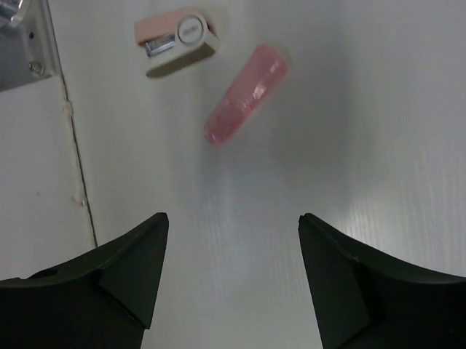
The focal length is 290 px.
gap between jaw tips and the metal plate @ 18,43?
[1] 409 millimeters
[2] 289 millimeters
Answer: [2] 289 millimeters
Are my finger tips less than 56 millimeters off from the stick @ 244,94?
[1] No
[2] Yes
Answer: [1] No
